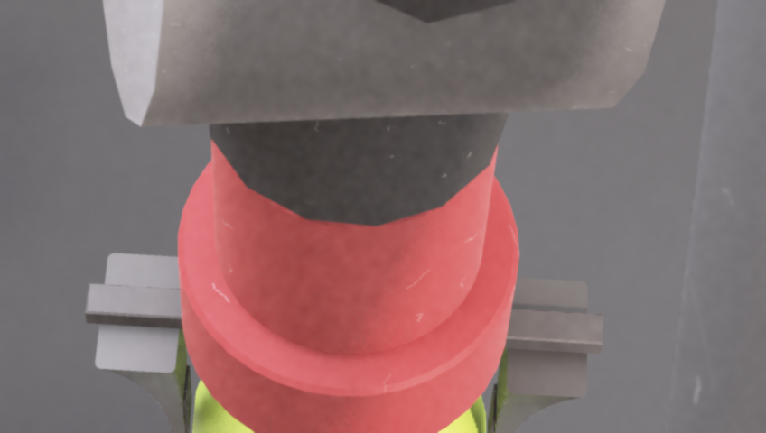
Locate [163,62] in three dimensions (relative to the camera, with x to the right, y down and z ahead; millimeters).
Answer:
(-40, -28, 449)

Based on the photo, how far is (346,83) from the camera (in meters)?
0.46

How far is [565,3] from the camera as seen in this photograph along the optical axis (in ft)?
1.51

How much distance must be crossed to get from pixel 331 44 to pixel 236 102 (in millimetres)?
23

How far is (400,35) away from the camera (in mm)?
456

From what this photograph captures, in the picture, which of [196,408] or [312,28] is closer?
[312,28]

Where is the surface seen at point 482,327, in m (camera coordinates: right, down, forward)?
(0.024, 0.026, 0.589)

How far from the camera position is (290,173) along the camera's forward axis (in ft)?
1.70

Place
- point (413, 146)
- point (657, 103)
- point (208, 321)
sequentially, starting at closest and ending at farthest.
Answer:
1. point (413, 146)
2. point (208, 321)
3. point (657, 103)

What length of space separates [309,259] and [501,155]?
44.3cm

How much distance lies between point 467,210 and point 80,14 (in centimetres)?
55.0

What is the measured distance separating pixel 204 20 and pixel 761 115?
0.531ft

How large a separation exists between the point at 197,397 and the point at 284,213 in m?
0.17

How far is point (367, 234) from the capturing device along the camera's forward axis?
535mm

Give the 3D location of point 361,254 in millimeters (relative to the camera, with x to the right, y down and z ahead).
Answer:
(-5, 8, 542)

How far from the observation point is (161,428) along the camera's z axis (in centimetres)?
115.7

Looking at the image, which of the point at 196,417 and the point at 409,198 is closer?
the point at 409,198

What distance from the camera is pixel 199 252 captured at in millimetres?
597

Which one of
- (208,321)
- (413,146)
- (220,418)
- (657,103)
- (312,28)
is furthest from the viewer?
(657,103)

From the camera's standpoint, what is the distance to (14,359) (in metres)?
1.19

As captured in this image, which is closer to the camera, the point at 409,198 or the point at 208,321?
the point at 409,198

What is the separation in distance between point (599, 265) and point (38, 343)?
12.52 inches

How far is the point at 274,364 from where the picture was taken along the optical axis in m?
0.58
